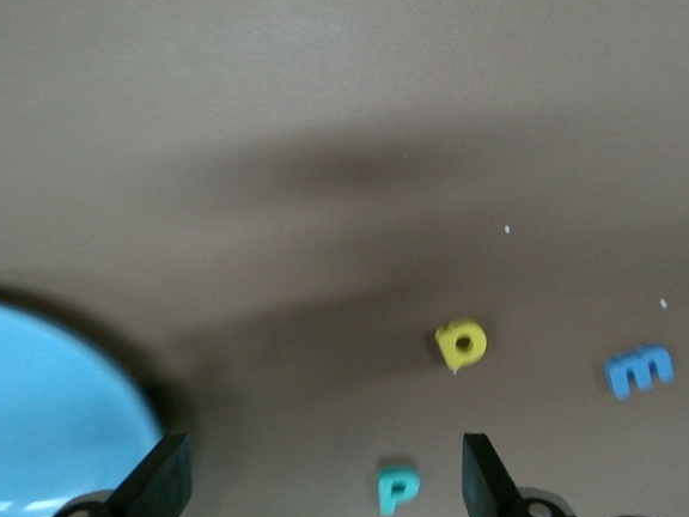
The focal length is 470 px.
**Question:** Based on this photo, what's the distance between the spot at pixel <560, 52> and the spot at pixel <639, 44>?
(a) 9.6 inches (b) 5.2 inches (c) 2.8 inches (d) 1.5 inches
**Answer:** (d)

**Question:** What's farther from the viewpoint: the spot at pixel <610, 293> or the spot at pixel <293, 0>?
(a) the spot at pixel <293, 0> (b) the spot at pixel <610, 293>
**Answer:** (b)

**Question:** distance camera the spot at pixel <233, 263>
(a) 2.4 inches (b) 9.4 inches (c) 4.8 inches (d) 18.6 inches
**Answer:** (b)

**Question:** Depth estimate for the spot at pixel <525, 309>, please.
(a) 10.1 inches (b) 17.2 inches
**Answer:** (a)

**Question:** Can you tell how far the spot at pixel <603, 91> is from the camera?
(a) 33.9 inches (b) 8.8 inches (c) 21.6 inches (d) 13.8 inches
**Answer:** (b)

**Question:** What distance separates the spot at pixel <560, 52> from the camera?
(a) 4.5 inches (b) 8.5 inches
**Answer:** (b)

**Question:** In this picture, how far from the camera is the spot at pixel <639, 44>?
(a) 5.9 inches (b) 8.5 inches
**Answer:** (b)

